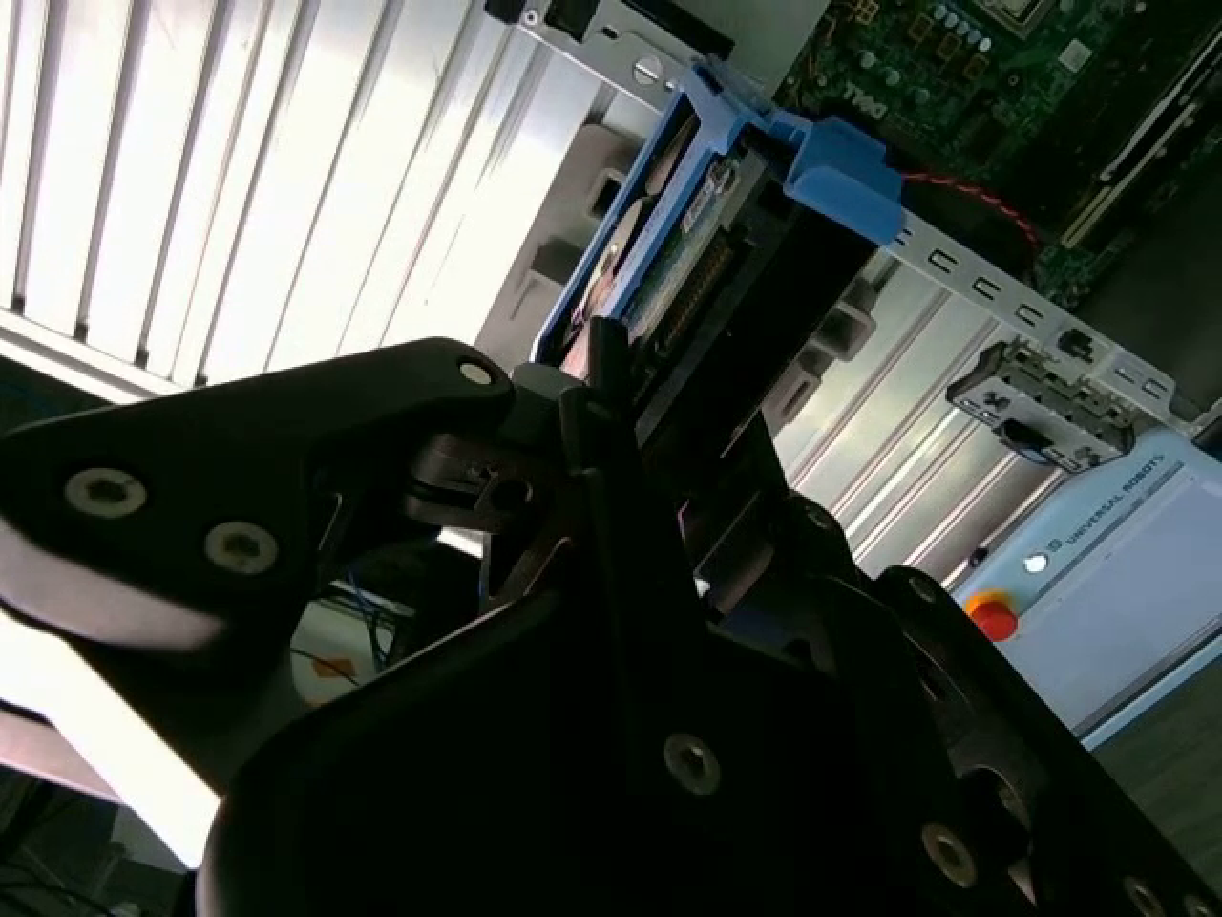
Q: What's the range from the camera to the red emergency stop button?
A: 52.6 centimeters
